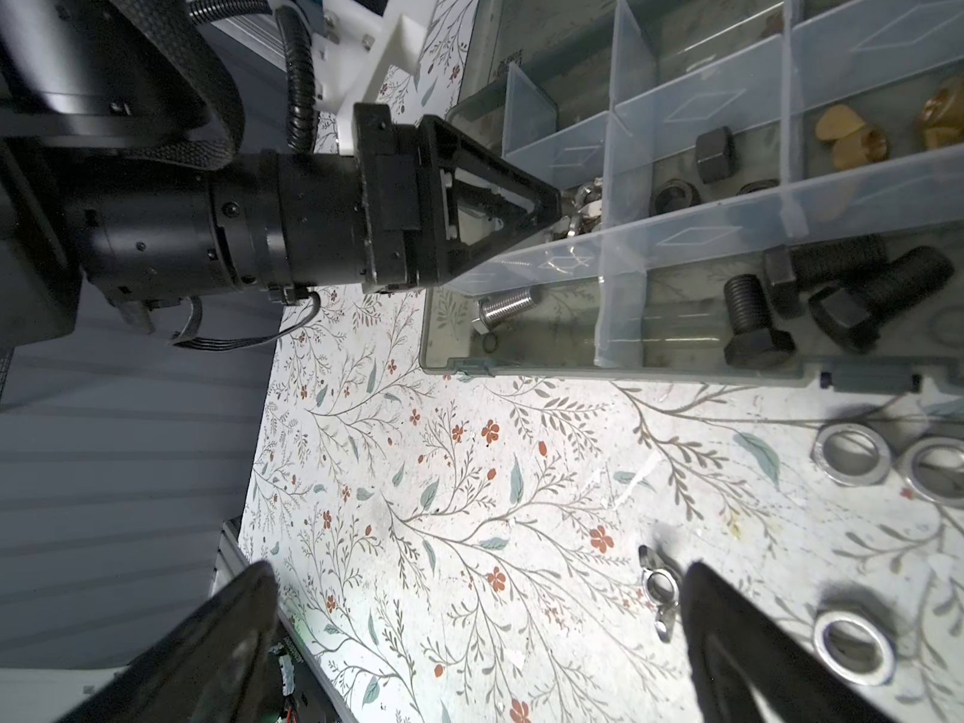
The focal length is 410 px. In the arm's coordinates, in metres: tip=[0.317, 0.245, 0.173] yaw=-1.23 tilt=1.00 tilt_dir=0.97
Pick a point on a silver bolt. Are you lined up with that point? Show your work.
Silver bolt: at (497, 309)
Spot straight below the gripper: (688, 523)
Error right in the picture: about -0.105 m
Error up in the picture: about 0.133 m
Picture right, in the arm's axes = (cos(yaw), sin(yaw)) = (cos(-1.23), sin(-1.23)) = (0.334, -0.942)
Picture up, in the arm's axes = (-sin(yaw), cos(yaw)) = (0.942, 0.334)
Move = error right * picture right + error up * picture up = -0.105 * (0.334, -0.942) + 0.133 * (0.942, 0.334) = (0.090, 0.143) m
New position = tip + move = (0.317, 0.245) + (0.090, 0.143) = (0.407, 0.388) m
Distance to move = sqrt(0.090^2 + 0.143^2) = 0.169 m
Lined up (within 0.02 m)? 0.169 >= 0.02, so no
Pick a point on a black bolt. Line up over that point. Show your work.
Black bolt: at (759, 347)
Spot straight below the gripper: (688, 523)
Error right in the picture: about 0.048 m
Error up in the picture: about 0.072 m
Picture right, in the arm's axes = (cos(yaw), sin(yaw)) = (cos(-1.23), sin(-1.23)) = (0.334, -0.942)
Picture up, in the arm's axes = (-sin(yaw), cos(yaw)) = (0.942, 0.334)
Move = error right * picture right + error up * picture up = 0.048 * (0.334, -0.942) + 0.072 * (0.942, 0.334) = (0.084, -0.021) m
New position = tip + move = (0.317, 0.245) + (0.084, -0.021) = (0.401, 0.224) m
Distance to move = sqrt(0.084^2 + (-0.021)^2) = 0.087 m
Lined up before moving (within 0.02 m)? 0.087 >= 0.02, so no
